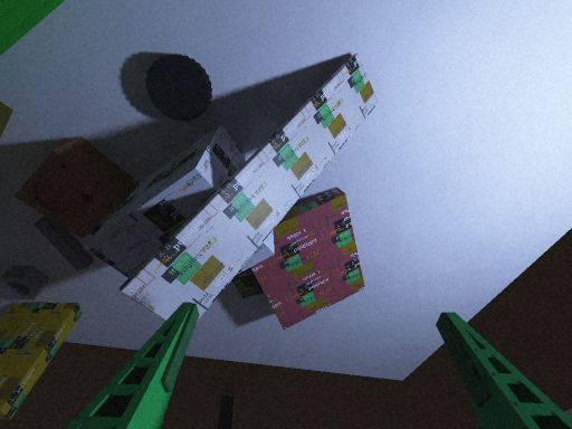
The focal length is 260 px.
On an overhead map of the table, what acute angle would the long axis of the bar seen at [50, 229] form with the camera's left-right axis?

Approx. 77 degrees.

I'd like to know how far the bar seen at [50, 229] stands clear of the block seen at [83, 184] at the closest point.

Approx. 1.3in.

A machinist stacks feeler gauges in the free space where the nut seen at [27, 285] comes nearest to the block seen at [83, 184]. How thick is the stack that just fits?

Approx. 4.8in.

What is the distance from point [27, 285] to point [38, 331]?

Approx. 2.4in.

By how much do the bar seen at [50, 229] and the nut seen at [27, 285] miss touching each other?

Approx. 2.2in.

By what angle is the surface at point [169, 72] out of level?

Approx. 0 degrees.

